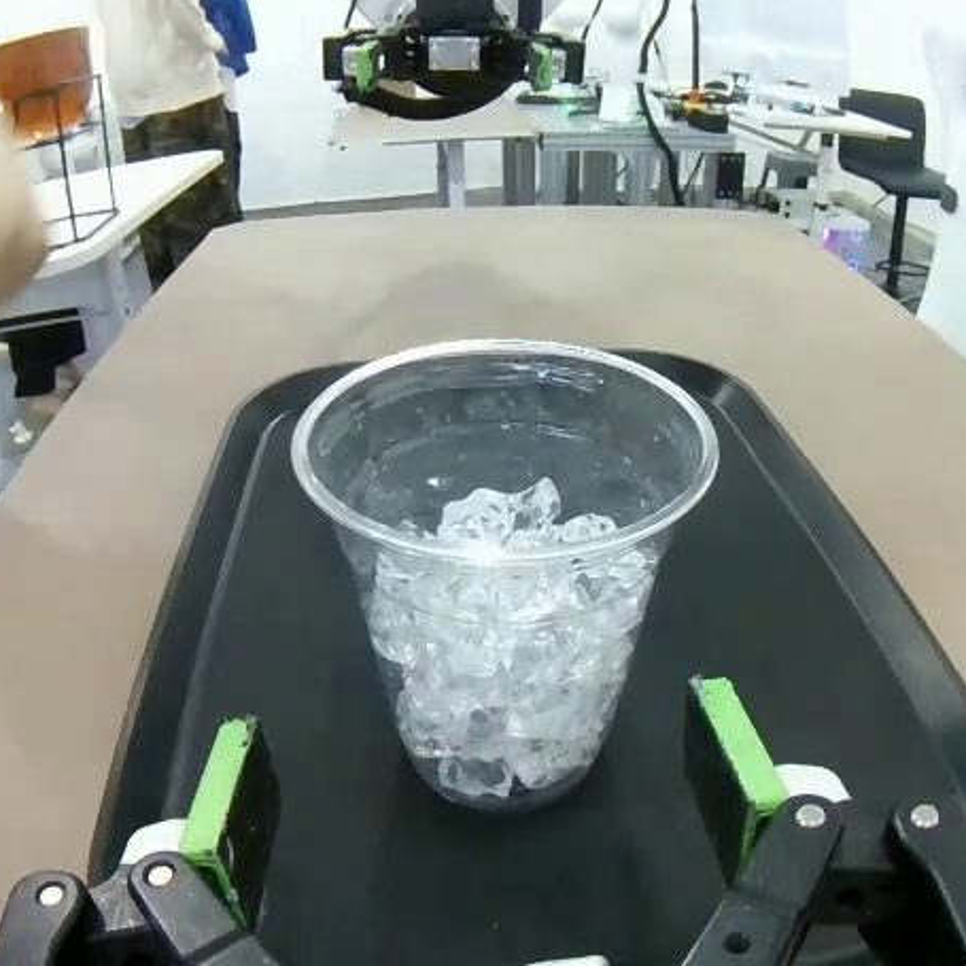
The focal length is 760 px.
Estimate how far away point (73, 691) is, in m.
0.24
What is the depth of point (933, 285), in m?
0.66
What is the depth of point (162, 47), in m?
1.62
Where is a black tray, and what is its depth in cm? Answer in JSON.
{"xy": [775, 599], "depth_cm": 27.7}
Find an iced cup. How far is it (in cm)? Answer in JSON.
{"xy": [506, 483], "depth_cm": 20.9}
